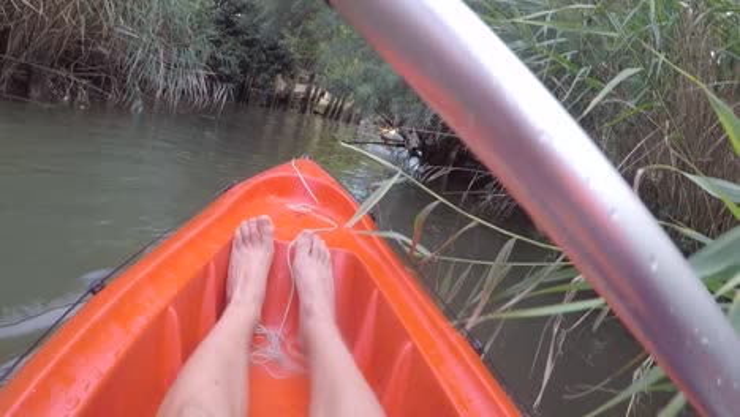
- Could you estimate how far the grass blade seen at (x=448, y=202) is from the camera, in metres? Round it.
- approx. 2.0m
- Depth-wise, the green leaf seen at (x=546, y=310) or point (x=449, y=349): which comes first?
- the green leaf seen at (x=546, y=310)
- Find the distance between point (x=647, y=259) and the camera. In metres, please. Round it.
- approx. 1.0m
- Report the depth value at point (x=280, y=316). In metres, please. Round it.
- approx. 2.6m
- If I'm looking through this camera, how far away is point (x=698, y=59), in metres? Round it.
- approx. 2.3m
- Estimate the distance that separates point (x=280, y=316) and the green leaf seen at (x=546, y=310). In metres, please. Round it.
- approx. 1.1m
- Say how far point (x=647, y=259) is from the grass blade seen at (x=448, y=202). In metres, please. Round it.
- approx. 1.0m
